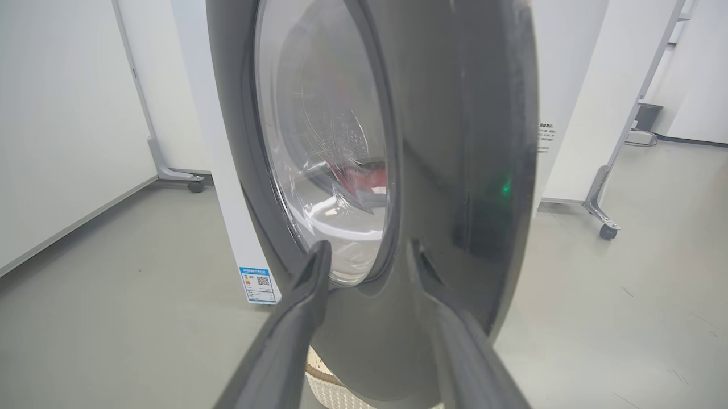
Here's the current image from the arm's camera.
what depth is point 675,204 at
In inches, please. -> 53.8
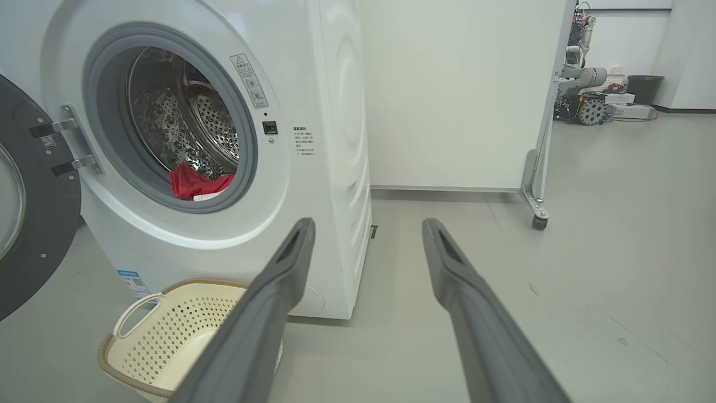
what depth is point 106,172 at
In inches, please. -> 21.4
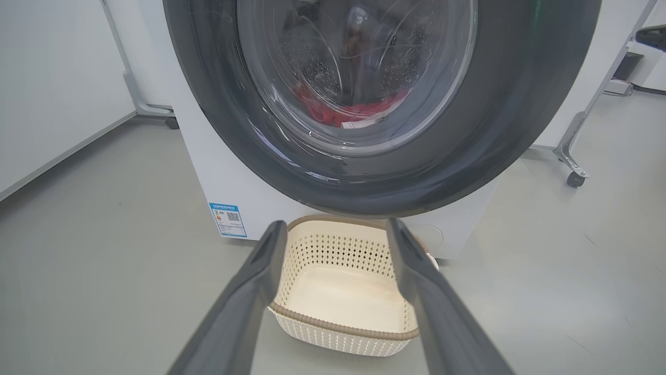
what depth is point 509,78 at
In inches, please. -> 12.2
